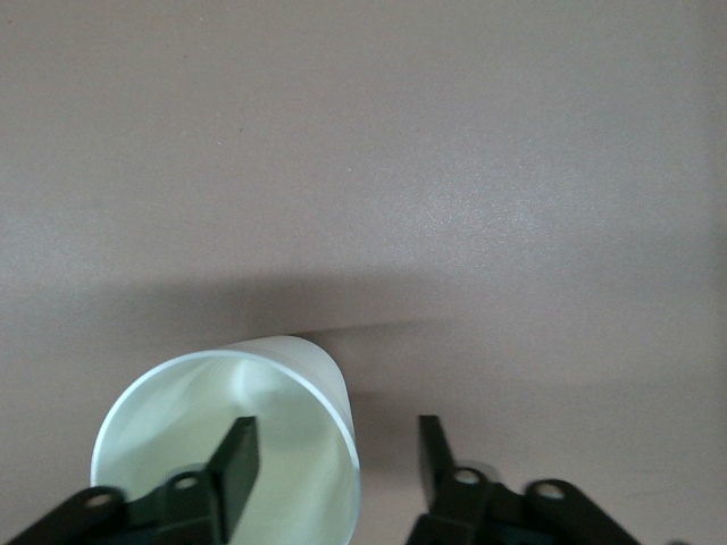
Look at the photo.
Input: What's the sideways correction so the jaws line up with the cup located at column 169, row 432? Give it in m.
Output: 0.061 m left
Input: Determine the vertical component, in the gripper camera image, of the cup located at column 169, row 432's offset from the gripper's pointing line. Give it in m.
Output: 0.002 m up
